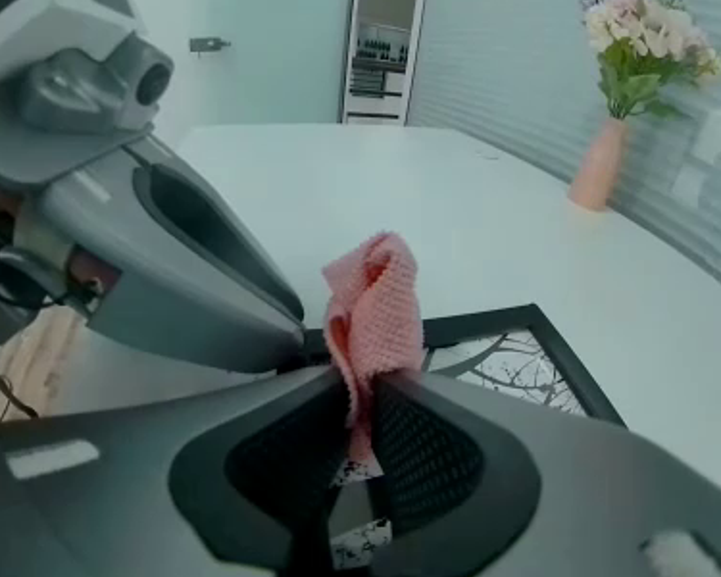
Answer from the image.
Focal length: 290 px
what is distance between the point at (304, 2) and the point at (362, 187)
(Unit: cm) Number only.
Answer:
165.3
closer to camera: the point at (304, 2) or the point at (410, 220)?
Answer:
point at (410, 220)
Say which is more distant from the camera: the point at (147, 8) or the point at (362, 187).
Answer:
point at (147, 8)
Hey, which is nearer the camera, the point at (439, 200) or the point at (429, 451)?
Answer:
point at (429, 451)
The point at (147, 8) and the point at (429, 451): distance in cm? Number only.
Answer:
198.9
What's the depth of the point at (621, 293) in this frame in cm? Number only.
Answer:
20.2
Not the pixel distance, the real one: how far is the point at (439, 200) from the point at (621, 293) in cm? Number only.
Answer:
19.8
